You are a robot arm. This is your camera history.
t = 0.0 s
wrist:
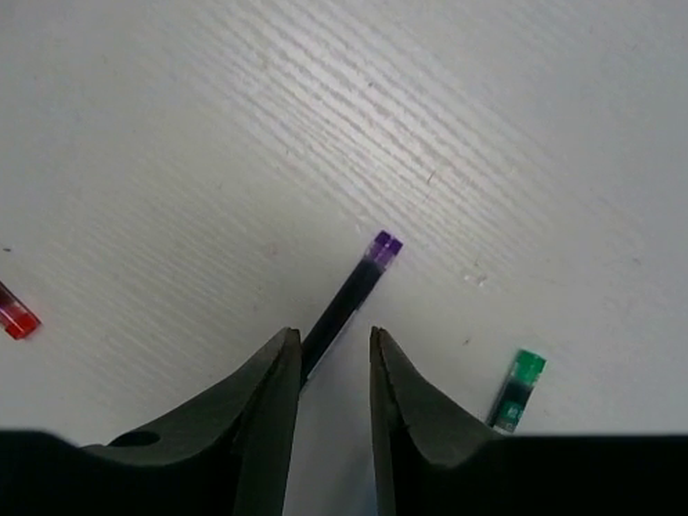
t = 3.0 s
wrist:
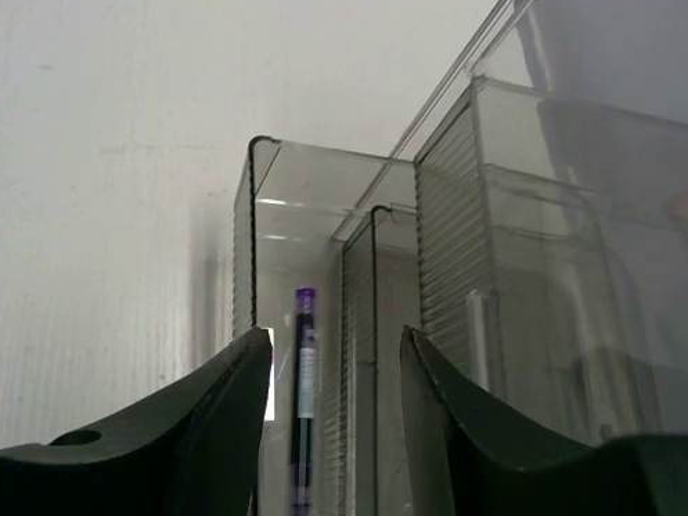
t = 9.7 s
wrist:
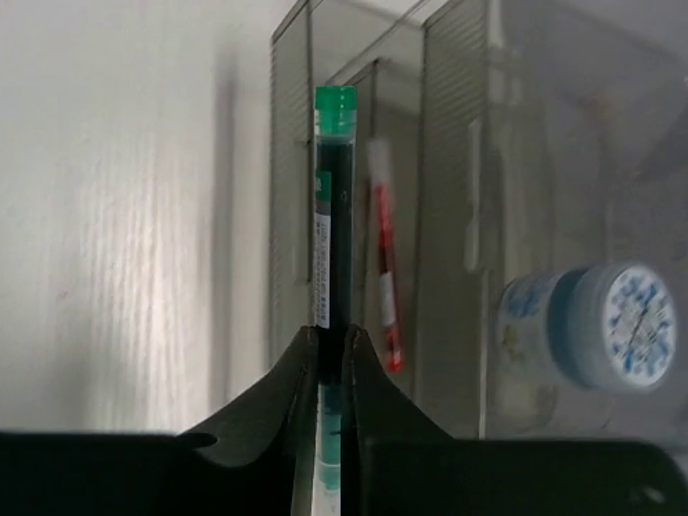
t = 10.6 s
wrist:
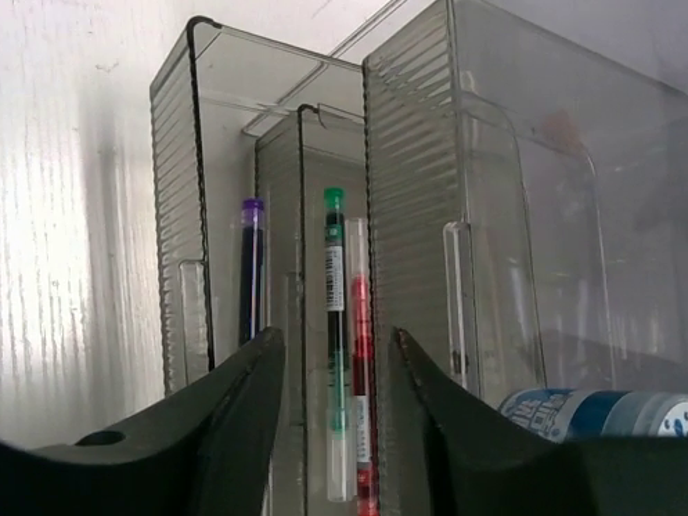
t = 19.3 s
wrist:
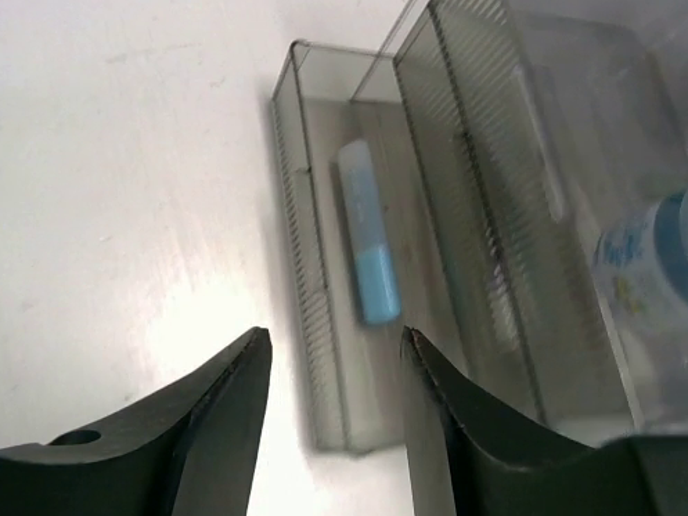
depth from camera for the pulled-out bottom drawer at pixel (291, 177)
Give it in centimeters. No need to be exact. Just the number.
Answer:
34
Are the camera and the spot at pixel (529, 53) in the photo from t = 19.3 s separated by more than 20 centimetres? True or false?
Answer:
True.
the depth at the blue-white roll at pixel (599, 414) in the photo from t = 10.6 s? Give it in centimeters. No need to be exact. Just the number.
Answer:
20
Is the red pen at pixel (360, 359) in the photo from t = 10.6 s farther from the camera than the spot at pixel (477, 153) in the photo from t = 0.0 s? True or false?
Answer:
True.
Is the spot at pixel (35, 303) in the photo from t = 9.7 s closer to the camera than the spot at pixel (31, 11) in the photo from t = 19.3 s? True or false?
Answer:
True.
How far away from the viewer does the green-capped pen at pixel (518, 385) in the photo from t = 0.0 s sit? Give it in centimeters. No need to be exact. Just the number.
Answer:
19
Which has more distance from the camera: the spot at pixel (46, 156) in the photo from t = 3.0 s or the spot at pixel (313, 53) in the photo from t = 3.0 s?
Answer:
spot at pixel (313, 53) in the photo from t = 3.0 s
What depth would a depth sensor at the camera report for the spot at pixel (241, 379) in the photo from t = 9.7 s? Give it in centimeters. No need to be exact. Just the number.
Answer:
34
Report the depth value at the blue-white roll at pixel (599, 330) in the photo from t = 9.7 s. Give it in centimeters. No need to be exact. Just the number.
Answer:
25
